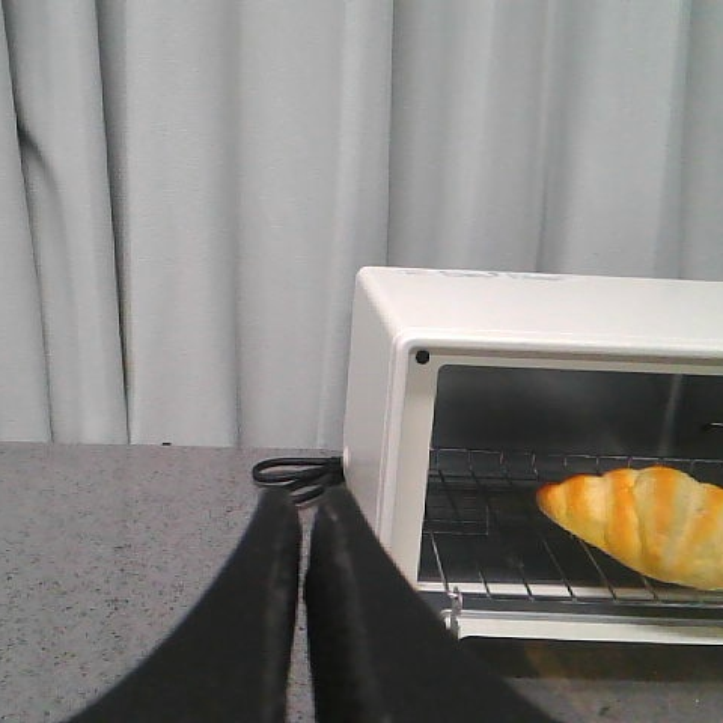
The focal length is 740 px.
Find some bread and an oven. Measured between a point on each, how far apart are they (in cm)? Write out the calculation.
Bread: at (677, 527), depth ≈ 40.1 cm
Oven: at (539, 360), depth ≈ 40.4 cm
Offset across the image ≈ 11.4 cm
Depth offset = 40.4 − 40.1 = 0.3 cm
Total distance = √(offset across the image² + depth offset²) = √(11.4² + 0.3²) = 11.4 cm
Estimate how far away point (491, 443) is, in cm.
55.7
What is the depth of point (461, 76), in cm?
66.0
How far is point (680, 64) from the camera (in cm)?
64.7
